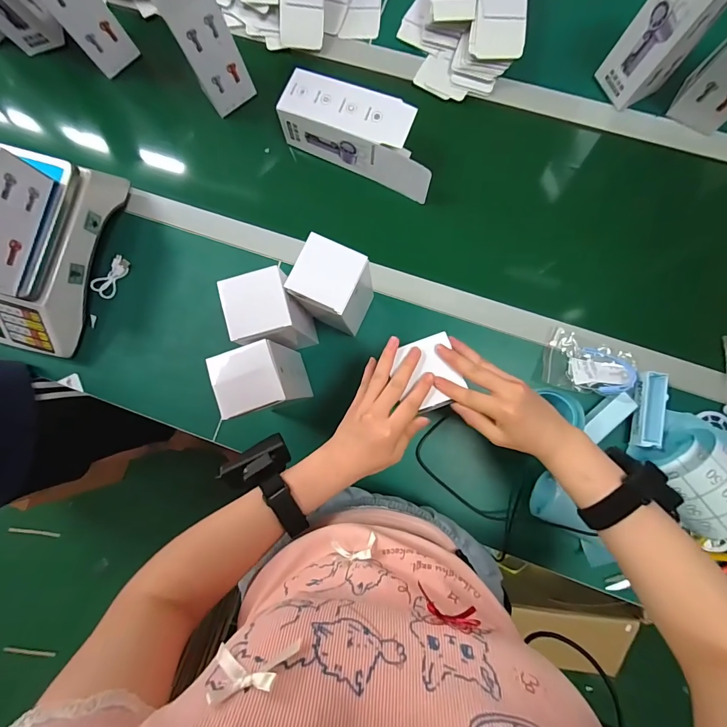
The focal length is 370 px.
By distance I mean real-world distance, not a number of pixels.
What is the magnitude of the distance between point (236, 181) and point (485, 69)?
2.251 ft

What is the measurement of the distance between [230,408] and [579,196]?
76.9 centimetres

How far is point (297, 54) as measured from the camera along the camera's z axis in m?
0.624

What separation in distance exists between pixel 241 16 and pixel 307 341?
0.559 m

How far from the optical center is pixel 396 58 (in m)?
0.607

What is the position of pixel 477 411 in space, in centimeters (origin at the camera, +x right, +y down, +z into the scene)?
(11.3, 4.8, 37.2)

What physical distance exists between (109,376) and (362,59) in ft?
2.134

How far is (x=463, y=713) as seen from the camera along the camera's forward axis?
0.583 feet

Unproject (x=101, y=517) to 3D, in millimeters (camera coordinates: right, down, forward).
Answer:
(-1043, 614, 1487)

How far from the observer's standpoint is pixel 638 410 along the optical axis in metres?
0.513

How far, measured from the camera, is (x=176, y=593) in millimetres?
298

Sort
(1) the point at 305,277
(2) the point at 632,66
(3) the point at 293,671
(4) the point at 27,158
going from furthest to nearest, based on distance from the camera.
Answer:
(2) the point at 632,66, (4) the point at 27,158, (1) the point at 305,277, (3) the point at 293,671

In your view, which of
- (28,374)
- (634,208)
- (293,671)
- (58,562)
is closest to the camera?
(293,671)

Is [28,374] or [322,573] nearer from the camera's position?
[322,573]

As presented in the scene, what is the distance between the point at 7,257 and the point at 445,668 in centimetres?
62.4

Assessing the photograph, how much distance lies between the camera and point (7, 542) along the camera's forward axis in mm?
1334

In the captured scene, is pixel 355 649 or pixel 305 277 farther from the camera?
pixel 305 277

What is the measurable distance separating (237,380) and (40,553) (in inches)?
64.09

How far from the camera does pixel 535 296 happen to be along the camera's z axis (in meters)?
1.071

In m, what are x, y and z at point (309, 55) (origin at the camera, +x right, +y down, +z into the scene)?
(-0.091, -0.516, 0.627)

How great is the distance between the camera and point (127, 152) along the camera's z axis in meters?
0.853

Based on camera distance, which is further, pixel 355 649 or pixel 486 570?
pixel 486 570

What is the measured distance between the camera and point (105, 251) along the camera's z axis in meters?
0.595
